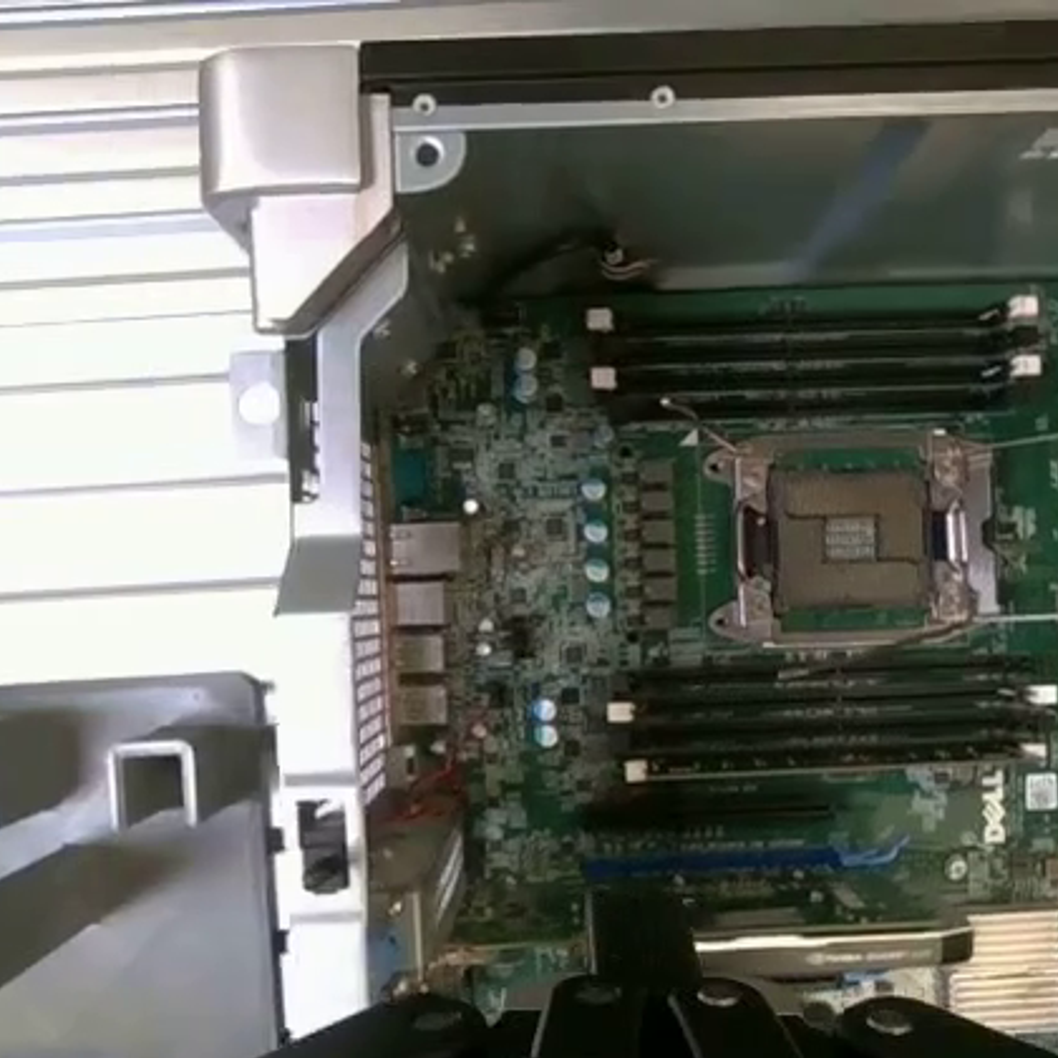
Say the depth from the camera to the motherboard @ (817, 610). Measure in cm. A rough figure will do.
36 cm, roughly.
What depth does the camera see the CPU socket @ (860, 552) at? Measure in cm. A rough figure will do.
Maybe 36 cm.
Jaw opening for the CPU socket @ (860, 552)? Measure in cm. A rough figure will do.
Looks like 9 cm.
